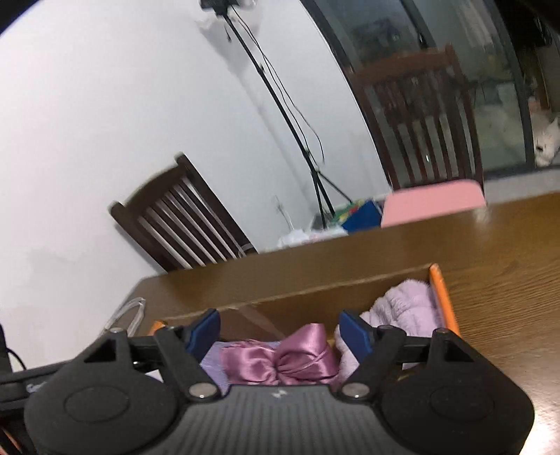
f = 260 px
The distance between the camera and the spot at (66, 203) comes out to 532 mm.
The spot at (409, 341) and the spot at (172, 186) differ in depth, and the closer of them is the spot at (409, 341).
The distance of the spot at (66, 203) from the spot at (172, 186) is about 387 mm.
The Euclidean distance from the spot at (128, 255) to the spot at (409, 341) measures 804 mm.
